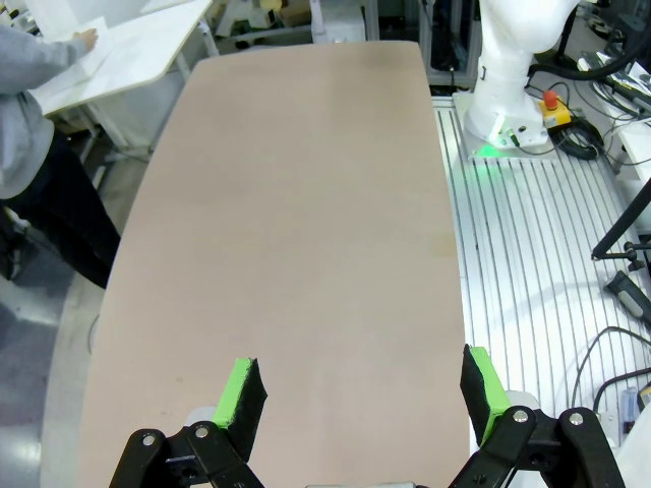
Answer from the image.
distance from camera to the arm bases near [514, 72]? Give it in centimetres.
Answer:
Depth: 65.2 centimetres.
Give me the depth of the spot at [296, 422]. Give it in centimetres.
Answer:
The spot at [296, 422] sits about 45.4 centimetres away.
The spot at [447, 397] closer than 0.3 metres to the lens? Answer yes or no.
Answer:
no
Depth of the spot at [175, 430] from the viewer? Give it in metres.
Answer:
Roughly 0.458 metres from the viewpoint.
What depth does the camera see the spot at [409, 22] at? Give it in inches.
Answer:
Around 81.2 inches.
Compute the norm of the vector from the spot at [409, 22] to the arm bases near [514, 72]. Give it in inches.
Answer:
Roughly 71.1 inches.
